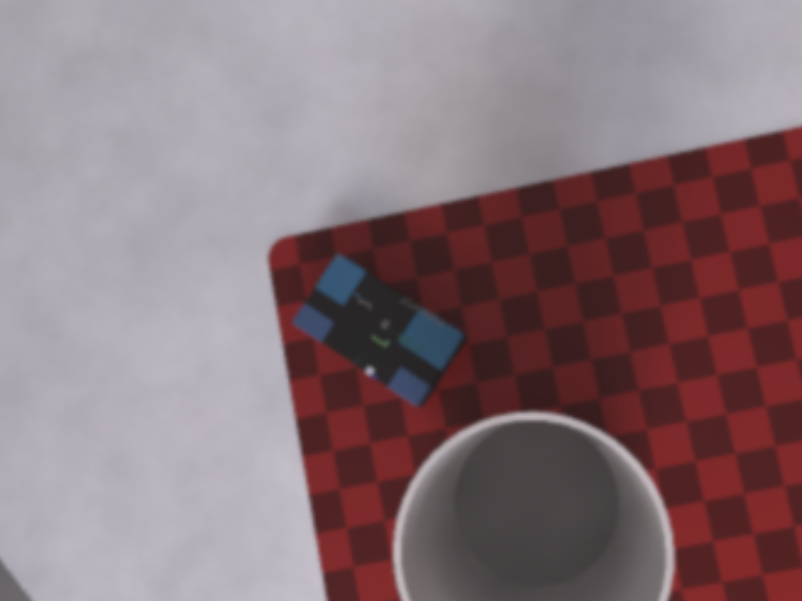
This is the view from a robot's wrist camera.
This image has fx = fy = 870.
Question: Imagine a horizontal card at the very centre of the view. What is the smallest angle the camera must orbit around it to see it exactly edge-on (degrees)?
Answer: 78

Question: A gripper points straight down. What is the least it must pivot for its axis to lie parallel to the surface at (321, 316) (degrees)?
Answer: 90

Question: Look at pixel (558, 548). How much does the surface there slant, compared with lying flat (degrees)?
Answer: 0

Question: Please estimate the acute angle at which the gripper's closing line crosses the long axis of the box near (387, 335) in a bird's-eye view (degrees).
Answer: 32

